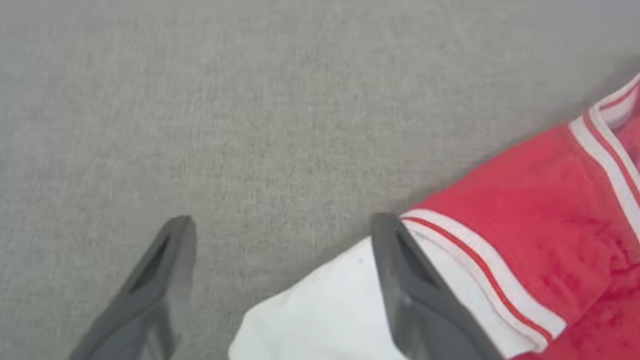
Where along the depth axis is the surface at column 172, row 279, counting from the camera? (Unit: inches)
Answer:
The surface at column 172, row 279 lies at roughly 3.3 inches from the camera.
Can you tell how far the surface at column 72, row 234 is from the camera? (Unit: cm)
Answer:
The surface at column 72, row 234 is at a depth of 21.1 centimetres.
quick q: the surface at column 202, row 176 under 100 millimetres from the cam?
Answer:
No
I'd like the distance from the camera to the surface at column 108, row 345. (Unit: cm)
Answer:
Along the camera's viewing axis, the surface at column 108, row 345 is 6.8 centimetres out.
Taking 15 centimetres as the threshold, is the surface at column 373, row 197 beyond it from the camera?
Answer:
Yes
